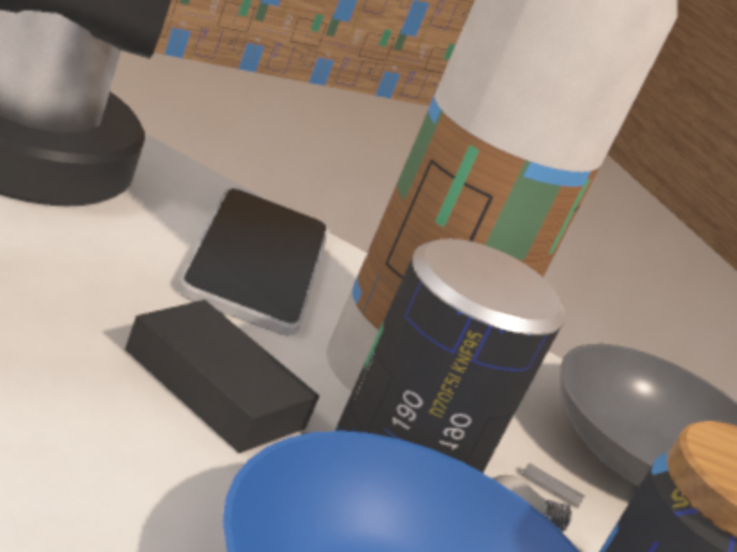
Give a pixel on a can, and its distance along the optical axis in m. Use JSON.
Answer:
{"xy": [456, 352], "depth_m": 0.548}

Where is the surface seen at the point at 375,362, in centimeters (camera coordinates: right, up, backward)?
(0.3, -4.0, -57.9)

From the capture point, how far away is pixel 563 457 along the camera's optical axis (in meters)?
0.681

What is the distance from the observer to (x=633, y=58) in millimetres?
573

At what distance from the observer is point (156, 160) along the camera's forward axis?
815mm

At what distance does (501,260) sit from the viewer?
1.941ft

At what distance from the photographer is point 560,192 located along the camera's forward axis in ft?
1.968

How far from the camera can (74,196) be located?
710 mm

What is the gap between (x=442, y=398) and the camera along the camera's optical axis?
558 millimetres

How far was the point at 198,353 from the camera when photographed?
59.1 centimetres
